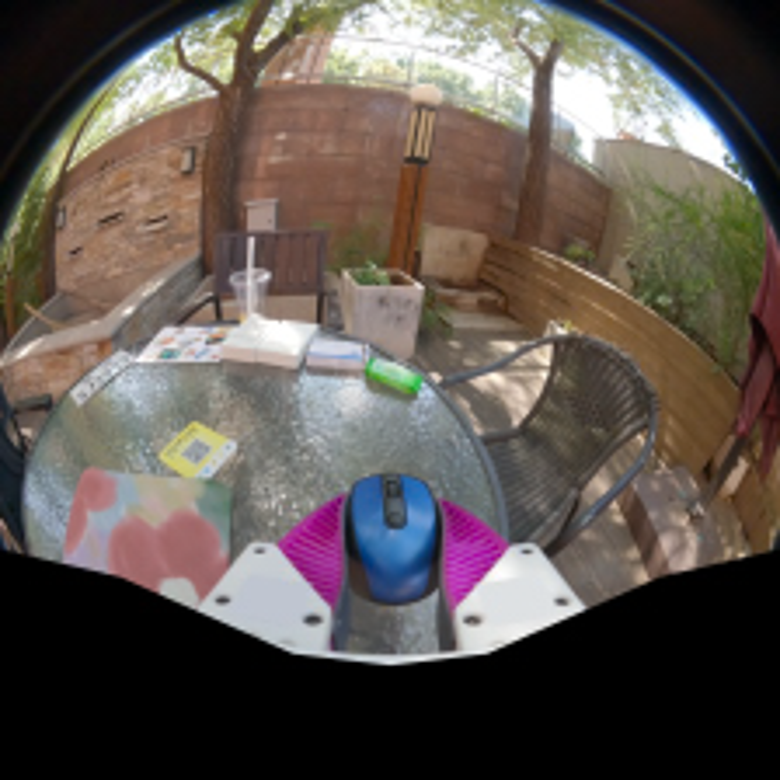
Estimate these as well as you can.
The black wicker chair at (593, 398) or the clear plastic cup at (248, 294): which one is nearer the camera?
The nearer one is the clear plastic cup.
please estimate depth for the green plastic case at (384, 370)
0.488 m.
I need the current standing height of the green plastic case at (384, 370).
I'd say 0.021 m.
